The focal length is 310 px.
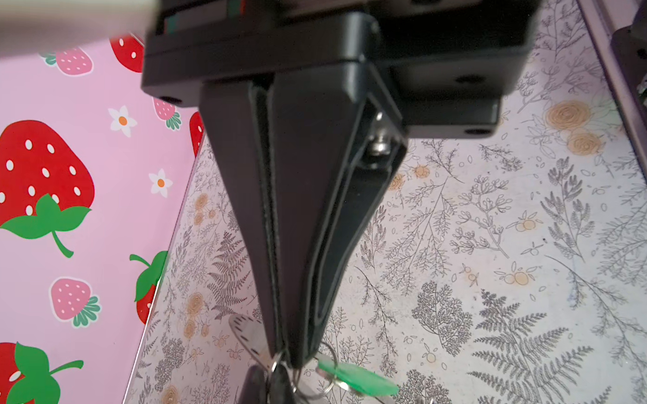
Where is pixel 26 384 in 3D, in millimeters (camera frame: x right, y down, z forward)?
(-464, 268, 409)

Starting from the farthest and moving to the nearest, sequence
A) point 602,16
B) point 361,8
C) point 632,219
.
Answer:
point 602,16, point 632,219, point 361,8

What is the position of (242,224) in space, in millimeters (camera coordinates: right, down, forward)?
(-24, 6, 86)

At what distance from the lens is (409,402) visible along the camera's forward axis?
357 millimetres

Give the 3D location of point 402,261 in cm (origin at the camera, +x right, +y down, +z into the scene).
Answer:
(9.7, 7.2, 42.5)

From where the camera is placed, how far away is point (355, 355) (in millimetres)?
400

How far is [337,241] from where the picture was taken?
10.8 cm

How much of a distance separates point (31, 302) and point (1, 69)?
14.23 inches

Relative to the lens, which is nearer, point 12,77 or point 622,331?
point 622,331

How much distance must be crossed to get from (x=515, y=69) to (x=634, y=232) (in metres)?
0.370

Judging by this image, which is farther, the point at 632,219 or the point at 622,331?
the point at 632,219

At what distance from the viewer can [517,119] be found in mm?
447

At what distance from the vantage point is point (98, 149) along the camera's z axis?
1.809ft

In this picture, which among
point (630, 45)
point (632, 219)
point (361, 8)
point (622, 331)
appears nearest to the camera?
point (361, 8)

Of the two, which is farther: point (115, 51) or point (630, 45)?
point (115, 51)

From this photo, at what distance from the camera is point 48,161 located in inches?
18.49

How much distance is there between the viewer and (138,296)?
1.941ft

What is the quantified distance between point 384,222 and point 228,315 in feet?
0.949

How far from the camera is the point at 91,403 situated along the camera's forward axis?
0.488m

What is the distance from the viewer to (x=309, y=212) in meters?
0.077

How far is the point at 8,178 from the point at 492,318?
2.278 ft

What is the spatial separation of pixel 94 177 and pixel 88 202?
0.156ft

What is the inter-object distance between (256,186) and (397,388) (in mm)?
348
